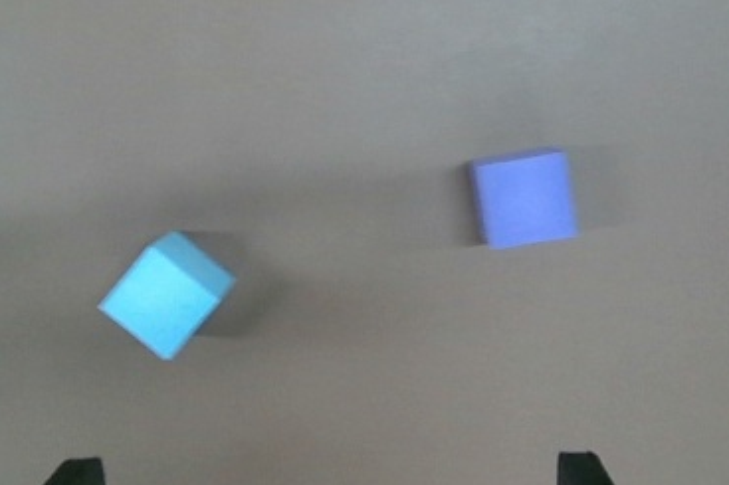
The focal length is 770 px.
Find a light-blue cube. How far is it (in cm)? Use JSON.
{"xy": [173, 286], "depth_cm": 53.6}
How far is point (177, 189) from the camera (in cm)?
58.9
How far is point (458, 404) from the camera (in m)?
0.608
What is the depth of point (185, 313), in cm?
53.9
